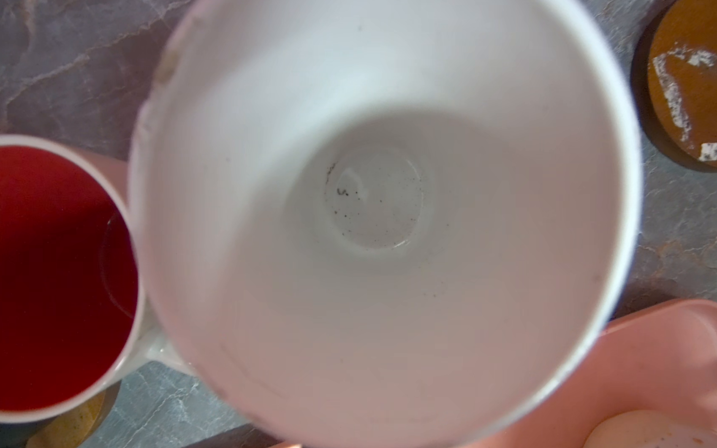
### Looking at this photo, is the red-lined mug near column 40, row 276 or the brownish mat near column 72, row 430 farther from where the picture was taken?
The brownish mat.

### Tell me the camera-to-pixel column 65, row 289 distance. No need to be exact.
146 mm.

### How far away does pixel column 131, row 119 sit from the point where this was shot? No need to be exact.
183 mm.

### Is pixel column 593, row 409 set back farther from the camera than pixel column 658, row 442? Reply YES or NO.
YES.

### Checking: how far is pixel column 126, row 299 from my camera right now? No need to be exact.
165 mm.

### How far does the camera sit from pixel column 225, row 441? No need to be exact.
178 mm.

